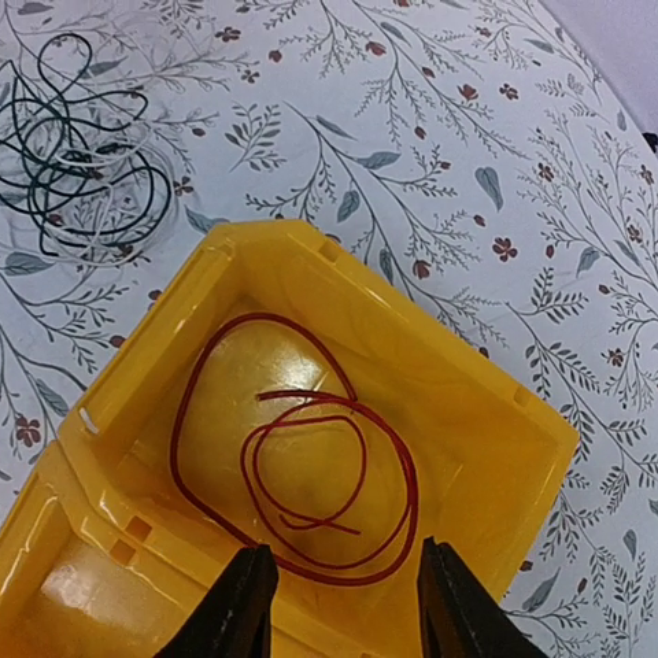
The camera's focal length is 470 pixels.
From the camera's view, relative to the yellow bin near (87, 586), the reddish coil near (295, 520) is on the right.
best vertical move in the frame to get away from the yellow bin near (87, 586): up
